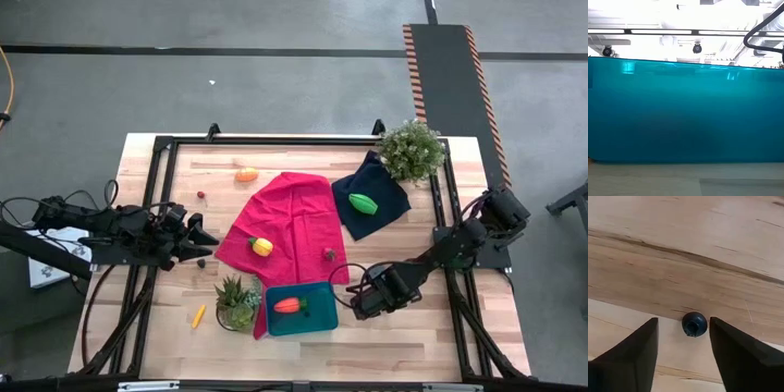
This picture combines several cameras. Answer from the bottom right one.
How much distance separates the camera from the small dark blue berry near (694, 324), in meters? 0.109 meters.
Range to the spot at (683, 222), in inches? 3.5 inches.
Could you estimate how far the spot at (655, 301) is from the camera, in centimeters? 10.8 centimeters.
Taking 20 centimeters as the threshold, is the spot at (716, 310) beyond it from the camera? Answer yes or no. No.
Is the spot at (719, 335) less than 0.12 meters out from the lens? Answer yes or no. Yes.
